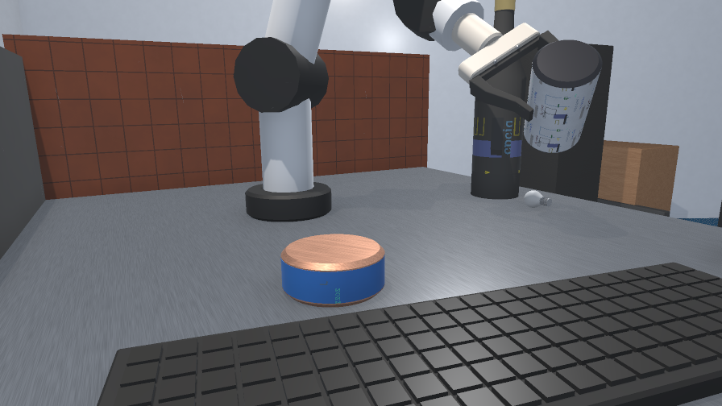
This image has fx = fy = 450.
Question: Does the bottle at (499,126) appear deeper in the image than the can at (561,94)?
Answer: yes

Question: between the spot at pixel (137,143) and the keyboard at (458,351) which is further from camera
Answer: the spot at pixel (137,143)

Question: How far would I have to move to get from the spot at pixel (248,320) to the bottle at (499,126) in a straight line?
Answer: Approximately 507 mm.

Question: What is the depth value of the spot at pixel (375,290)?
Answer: It's roughly 352 mm from the lens.

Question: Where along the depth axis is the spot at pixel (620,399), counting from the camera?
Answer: Estimated at 213 mm.

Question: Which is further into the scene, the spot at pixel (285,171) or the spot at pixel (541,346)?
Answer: The spot at pixel (285,171) is deeper.

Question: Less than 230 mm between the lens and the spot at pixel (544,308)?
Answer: no

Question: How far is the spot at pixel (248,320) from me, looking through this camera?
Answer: Looks like 323 mm.

